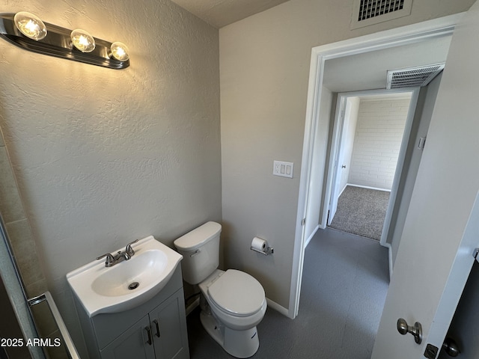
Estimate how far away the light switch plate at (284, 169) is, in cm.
144.5
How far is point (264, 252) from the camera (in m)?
1.685
